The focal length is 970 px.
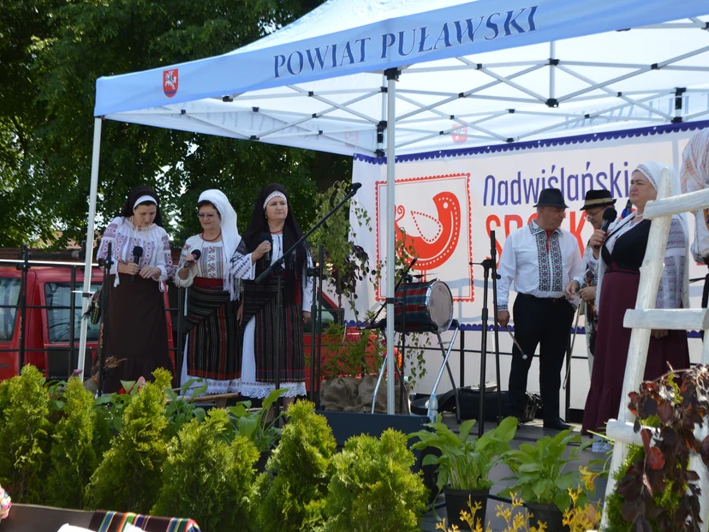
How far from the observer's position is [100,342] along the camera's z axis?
659 cm

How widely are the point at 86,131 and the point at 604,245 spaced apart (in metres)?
10.4

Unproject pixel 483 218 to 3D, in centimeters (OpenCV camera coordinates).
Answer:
(110, -41, 825)

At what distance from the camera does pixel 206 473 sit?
3.53 meters

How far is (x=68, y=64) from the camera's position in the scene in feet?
44.9

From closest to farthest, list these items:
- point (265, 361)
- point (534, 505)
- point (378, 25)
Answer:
point (534, 505)
point (378, 25)
point (265, 361)

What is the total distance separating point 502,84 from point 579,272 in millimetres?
1639

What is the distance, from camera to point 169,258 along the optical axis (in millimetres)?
6726

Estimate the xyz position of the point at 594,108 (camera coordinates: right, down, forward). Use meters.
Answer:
(1.92, -1.26, 7.76)

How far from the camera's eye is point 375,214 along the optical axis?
8.93 m

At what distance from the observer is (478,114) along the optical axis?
803 centimetres

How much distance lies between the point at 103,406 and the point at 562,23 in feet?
9.40

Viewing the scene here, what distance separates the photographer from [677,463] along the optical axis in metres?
2.12

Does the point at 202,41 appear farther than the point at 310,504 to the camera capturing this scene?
Yes

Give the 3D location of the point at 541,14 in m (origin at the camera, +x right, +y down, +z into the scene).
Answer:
(0.83, -1.11, 4.29)

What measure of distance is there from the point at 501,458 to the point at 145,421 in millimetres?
1449

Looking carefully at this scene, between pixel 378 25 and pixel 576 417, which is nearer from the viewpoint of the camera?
pixel 378 25

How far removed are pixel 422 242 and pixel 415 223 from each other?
20 cm

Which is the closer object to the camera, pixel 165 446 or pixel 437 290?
pixel 165 446

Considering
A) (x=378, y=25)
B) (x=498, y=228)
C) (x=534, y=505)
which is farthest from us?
(x=498, y=228)

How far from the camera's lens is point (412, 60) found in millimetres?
4783

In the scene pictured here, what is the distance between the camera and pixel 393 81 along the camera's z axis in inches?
204

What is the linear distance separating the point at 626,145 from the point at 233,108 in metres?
3.06
